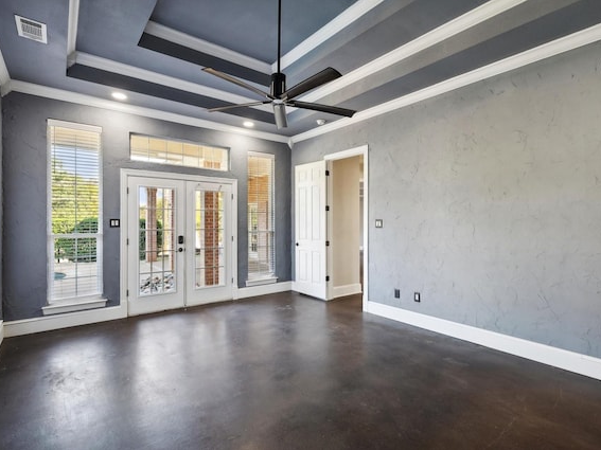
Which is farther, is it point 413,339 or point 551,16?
point 413,339

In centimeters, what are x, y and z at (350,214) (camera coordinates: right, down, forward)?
(93, -20, 599)

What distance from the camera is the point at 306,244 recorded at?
233 inches

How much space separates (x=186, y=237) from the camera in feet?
16.8

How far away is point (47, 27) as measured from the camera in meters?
2.78

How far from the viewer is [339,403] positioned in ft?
7.94

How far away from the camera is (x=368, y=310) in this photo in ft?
15.8

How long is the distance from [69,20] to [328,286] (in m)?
4.71

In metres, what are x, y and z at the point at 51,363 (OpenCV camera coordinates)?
(-2.43, 1.35, 3.12)

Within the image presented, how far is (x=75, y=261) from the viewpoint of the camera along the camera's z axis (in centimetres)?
428

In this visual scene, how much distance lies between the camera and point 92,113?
14.3 feet

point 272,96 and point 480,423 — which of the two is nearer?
point 480,423

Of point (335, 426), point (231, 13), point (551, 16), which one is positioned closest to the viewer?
point (335, 426)

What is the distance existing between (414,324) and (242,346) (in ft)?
7.39

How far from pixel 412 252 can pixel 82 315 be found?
449cm

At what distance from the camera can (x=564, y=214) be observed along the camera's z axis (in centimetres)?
298

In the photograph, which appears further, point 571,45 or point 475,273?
point 475,273

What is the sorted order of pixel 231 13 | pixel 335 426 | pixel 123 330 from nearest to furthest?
pixel 335 426 < pixel 231 13 < pixel 123 330

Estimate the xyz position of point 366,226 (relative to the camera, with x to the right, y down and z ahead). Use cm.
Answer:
(100, 2, 489)

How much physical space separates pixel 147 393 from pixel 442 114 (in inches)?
166

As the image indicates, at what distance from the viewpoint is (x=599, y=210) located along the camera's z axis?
279cm

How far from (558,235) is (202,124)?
16.2ft

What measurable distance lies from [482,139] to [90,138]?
497 cm
